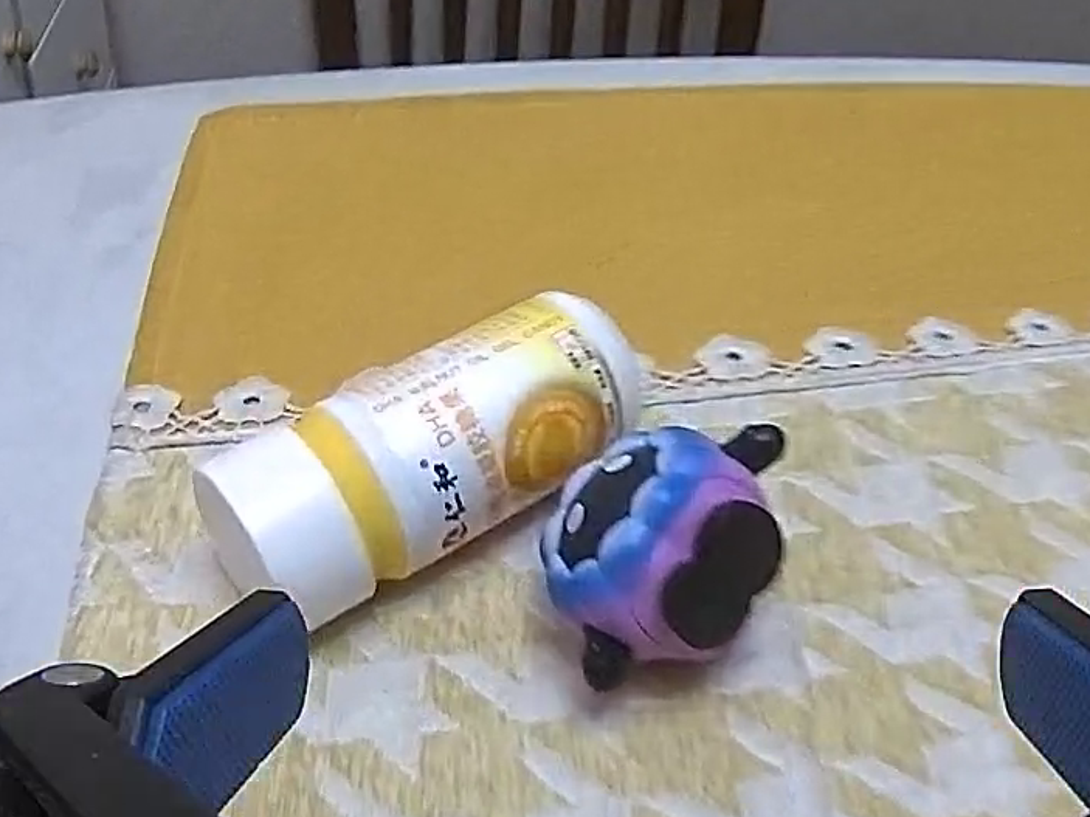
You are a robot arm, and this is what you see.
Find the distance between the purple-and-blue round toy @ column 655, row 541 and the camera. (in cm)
23.0 centimetres.
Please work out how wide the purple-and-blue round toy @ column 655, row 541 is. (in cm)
4.9 centimetres.
